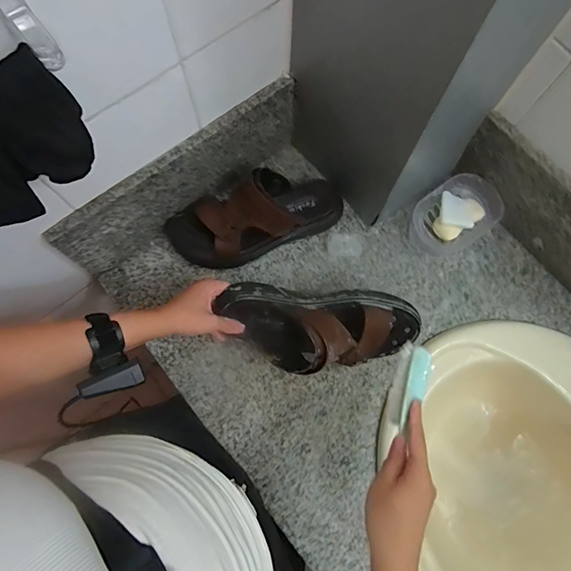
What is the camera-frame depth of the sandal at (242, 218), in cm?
65.2
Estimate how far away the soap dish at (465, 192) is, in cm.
67.6
